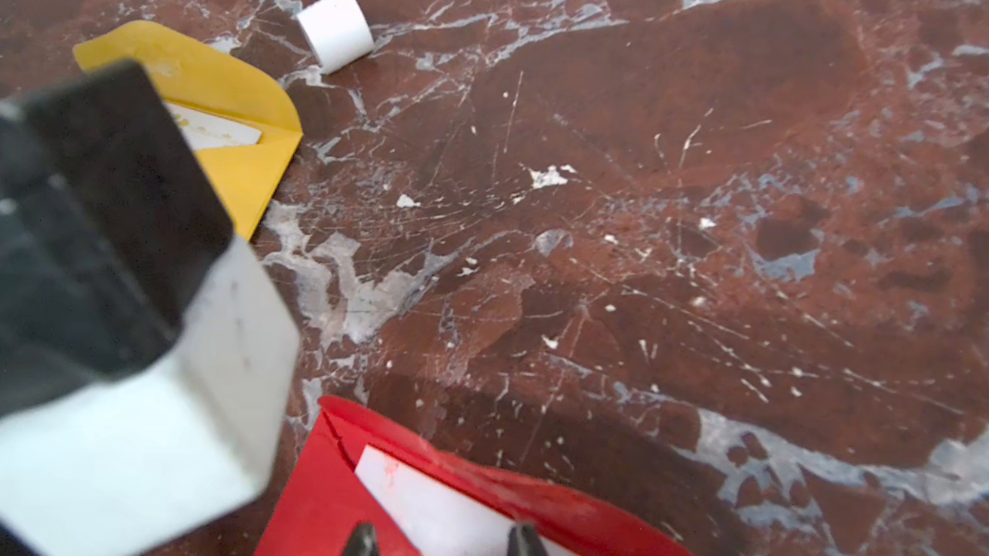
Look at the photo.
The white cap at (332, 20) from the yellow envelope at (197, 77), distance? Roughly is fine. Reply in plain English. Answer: I'd say 6 centimetres.
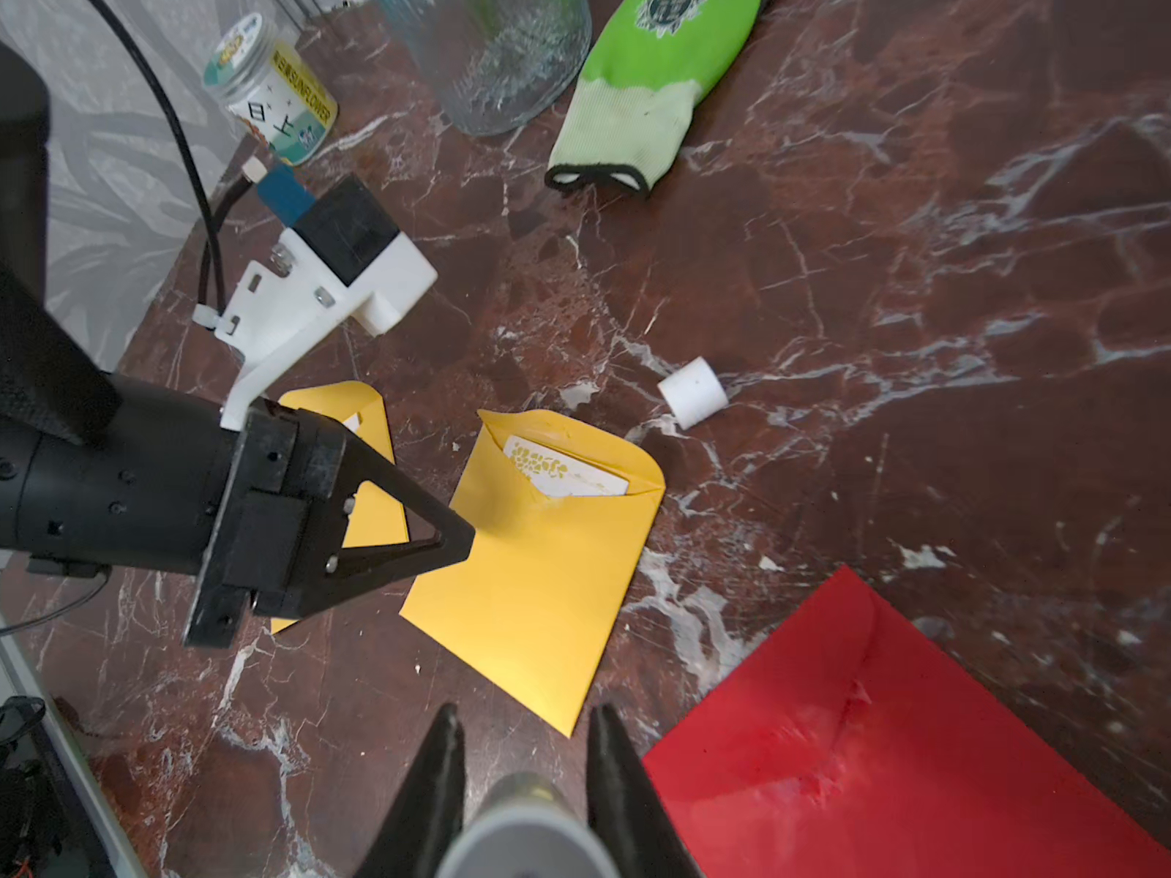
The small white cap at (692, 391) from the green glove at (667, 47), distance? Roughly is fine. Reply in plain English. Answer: I'd say 22 centimetres.
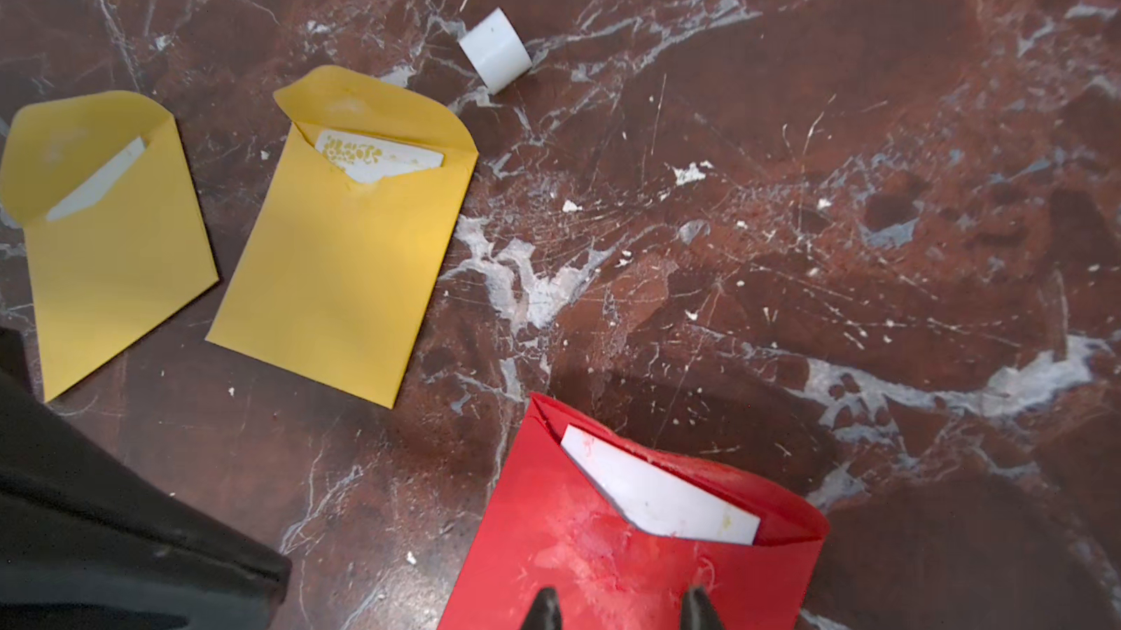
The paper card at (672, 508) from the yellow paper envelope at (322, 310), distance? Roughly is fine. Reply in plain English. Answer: I'd say 17 centimetres.
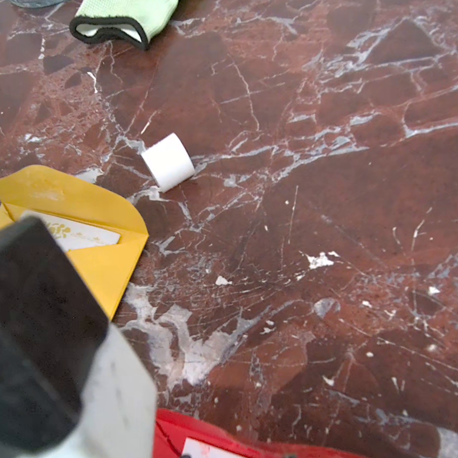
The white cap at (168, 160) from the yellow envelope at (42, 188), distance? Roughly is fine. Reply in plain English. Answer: I'd say 7 centimetres.
